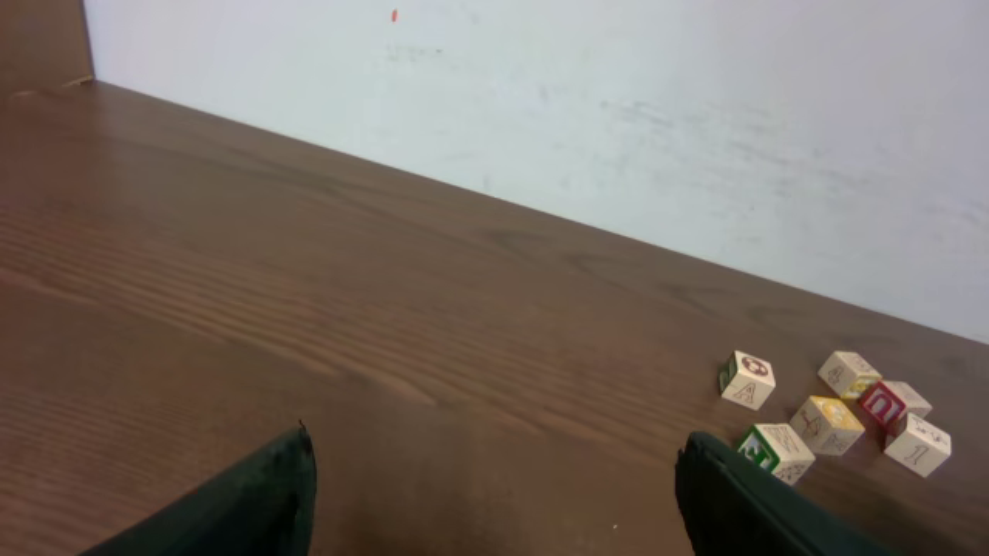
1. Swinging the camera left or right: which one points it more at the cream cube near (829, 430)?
Right
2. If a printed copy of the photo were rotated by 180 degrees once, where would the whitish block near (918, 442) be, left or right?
Left
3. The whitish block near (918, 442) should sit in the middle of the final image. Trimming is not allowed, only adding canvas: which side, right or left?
Right
